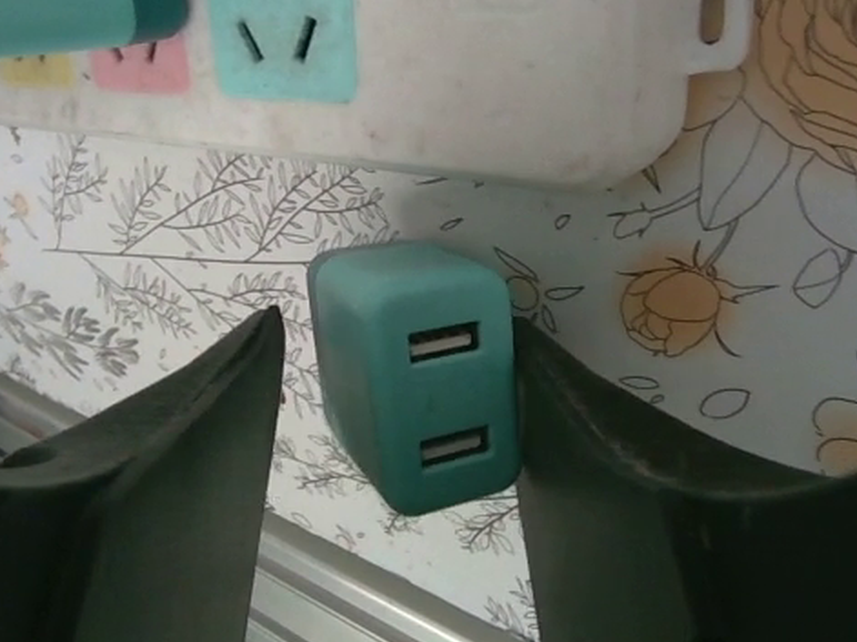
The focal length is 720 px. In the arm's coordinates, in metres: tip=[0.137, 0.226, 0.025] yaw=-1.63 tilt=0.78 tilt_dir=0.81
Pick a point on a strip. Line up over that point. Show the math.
Strip: pixel (504, 8)
Spot straight below the gripper: (391, 332)
Gap right in the picture ≈ 0.030 m
Gap up in the picture ≈ 0.067 m
Picture right, in the arm's axes = (cos(yaw), sin(yaw)) = (cos(-1.63), sin(-1.63)) = (-0.059, -0.998)
Picture up, in the arm's axes = (-sin(yaw), cos(yaw)) = (0.998, -0.059)
Move = gap right · picture right + gap up · picture up = 0.030 · (-0.059, -0.998) + 0.067 · (0.998, -0.059) = (0.065, -0.034) m
Goal = tip + move = (0.137, 0.226) + (0.065, -0.034) = (0.202, 0.192) m
Length of the move = √(0.065² + (-0.034)²) = 0.073 m
Lined up before moving (within 0.02 m)? 0.073 ≥ 0.02, so no
